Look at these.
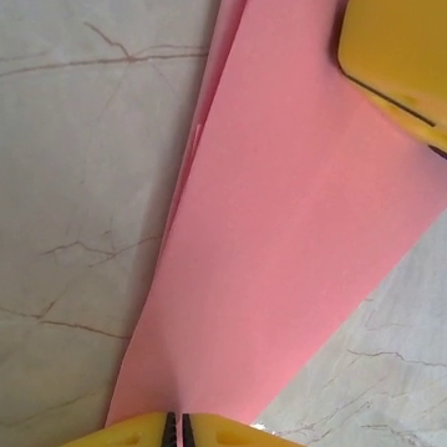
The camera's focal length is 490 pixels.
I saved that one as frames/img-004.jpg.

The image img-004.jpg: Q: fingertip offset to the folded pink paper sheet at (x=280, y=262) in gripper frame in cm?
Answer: right by 2.1 centimetres, up by 2.6 centimetres, forward by 2.1 centimetres
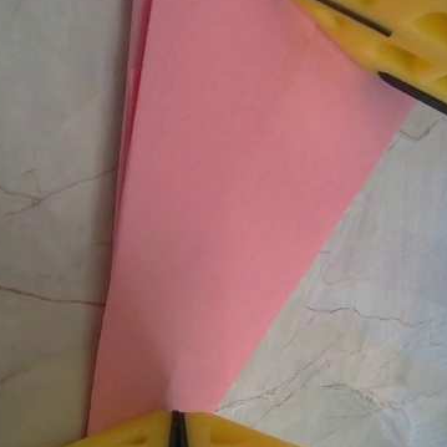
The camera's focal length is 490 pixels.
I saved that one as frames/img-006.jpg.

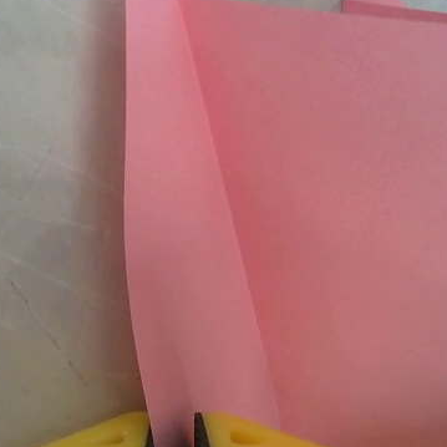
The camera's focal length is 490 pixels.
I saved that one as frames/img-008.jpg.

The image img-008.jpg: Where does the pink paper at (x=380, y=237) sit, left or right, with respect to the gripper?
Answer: right
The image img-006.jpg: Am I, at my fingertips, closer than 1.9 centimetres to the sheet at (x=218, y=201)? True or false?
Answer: false
